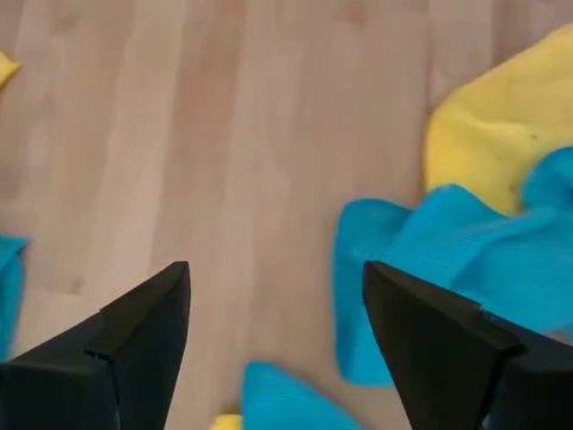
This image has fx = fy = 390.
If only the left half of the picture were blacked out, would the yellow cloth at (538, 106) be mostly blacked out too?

no

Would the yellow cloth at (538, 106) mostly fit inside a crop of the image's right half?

yes

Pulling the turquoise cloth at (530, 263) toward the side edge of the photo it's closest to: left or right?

right

